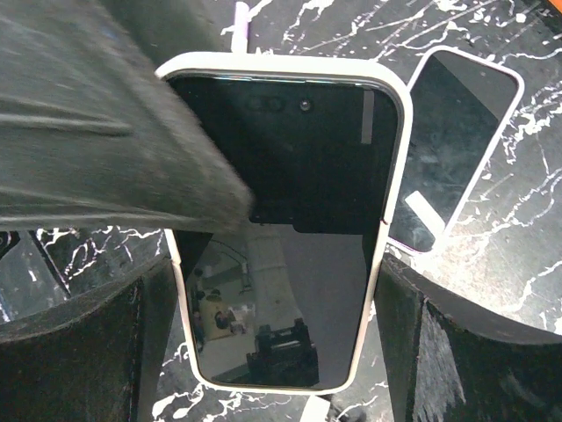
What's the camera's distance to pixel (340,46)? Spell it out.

Thirty-one centimetres

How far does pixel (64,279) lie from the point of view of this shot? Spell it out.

Thirty-seven centimetres

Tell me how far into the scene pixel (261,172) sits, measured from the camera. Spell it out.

Eleven centimetres

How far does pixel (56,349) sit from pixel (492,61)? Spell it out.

Thirty-two centimetres

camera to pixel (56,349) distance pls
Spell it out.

Seven centimetres

